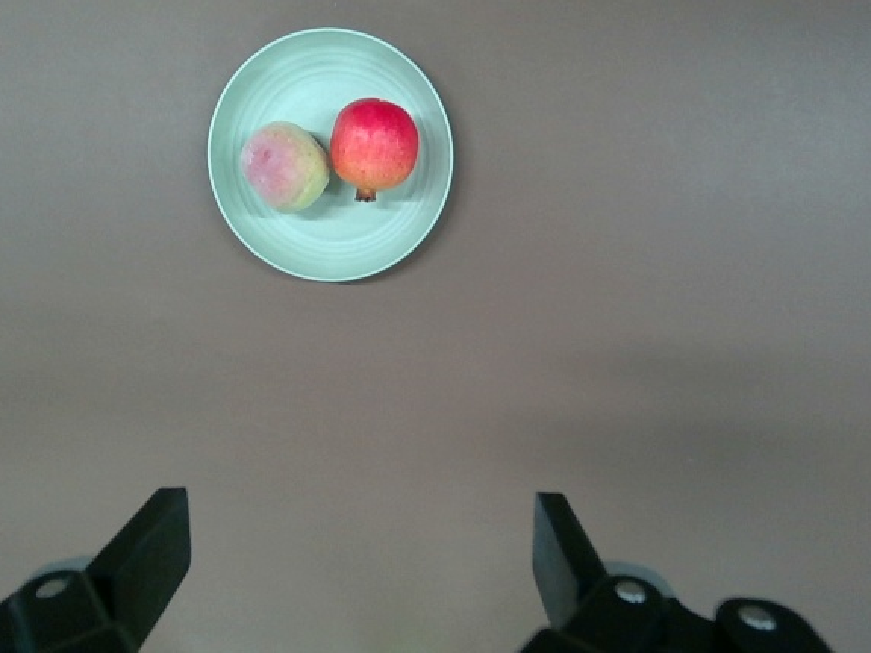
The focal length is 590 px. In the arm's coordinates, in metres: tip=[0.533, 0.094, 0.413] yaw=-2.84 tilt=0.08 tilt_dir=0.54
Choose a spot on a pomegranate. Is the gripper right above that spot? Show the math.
Pomegranate: at (376, 134)
Going straight down, the gripper lands at: (423, 297)
Gap right in the image ≈ -0.034 m
Gap up in the image ≈ 0.145 m
Image right, in the arm's axes = (cos(yaw), sin(yaw)) = (cos(-2.84), sin(-2.84)) = (-0.955, -0.297)
Image up, in the arm's axes = (-sin(yaw), cos(yaw)) = (0.297, -0.955)
Move = gap right × image right + gap up × image up = -0.034 × (-0.955, -0.297) + 0.145 × (0.297, -0.955) = (0.076, -0.128) m
Target = tip + move = (0.533, 0.094) + (0.076, -0.128) = (0.609, -0.034) m
Length of the move = √(0.076² + (-0.128)²) = 0.149 m
Lined up (within 0.02 m)? 0.149 ≥ 0.02, so no
